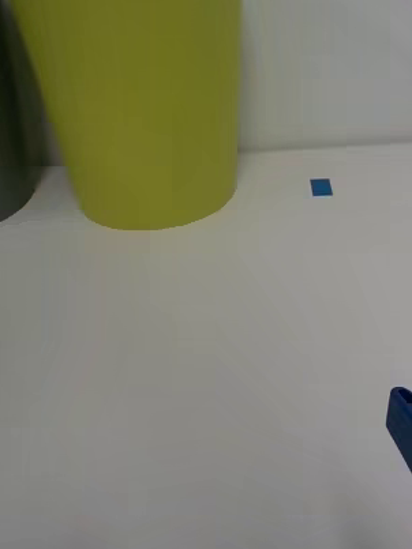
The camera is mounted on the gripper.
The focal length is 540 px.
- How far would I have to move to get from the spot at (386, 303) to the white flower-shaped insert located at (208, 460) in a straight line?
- white flower-shaped insert not visible
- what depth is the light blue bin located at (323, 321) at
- not in the image
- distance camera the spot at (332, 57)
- 0.545 m
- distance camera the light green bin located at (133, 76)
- 0.401 m
